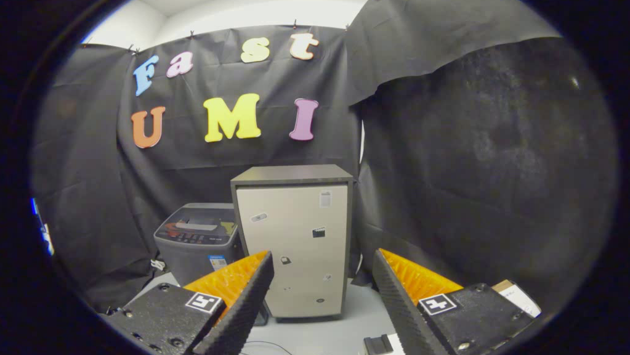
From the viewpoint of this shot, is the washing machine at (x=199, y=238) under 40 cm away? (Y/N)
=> N
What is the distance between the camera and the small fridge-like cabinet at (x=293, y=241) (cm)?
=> 66.9 cm
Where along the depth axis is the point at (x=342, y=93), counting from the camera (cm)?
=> 116.5 cm
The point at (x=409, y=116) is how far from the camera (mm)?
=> 710 mm
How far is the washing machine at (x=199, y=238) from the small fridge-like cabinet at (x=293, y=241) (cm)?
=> 37.2 cm
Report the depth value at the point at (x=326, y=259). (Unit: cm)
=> 70.9 cm
